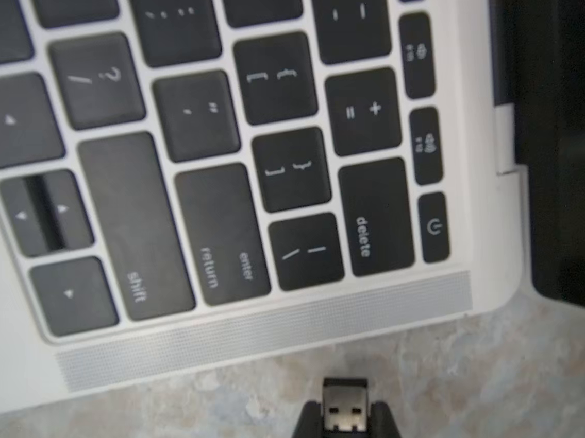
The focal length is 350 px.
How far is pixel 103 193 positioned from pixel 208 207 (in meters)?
0.023

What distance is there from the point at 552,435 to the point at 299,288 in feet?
0.348

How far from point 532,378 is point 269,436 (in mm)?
88

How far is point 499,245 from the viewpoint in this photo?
8.8cm

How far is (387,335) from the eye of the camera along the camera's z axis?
0.330ft

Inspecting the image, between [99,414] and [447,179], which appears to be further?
[99,414]

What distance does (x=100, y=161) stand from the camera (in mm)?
86

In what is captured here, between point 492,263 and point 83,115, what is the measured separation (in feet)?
0.346

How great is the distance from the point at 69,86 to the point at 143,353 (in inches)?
2.43

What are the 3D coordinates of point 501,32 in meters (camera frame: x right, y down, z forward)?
(0.049, -0.041, 0.075)

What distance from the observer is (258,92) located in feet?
0.266

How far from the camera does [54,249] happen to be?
92 mm

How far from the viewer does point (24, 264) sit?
0.306 ft

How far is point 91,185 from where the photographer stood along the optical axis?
8.8 centimetres

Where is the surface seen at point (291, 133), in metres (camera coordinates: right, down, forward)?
(0.000, -0.019, 0.083)

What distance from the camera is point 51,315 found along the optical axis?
0.096 metres

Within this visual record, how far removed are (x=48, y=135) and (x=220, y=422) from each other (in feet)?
0.277

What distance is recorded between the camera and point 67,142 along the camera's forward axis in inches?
3.38

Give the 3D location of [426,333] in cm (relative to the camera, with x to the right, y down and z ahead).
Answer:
(4.1, 3.3, 10.1)

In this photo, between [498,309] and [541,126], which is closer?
[541,126]
